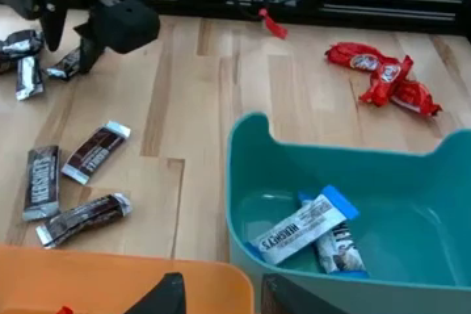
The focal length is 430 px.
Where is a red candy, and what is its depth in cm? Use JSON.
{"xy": [411, 96], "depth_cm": 45.3}
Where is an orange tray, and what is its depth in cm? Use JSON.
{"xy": [0, 287], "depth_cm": 28.4}
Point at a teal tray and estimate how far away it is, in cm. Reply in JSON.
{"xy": [451, 269], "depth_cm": 32.8}
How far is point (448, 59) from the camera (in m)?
0.534
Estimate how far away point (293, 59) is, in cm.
52.0
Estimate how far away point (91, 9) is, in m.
0.410
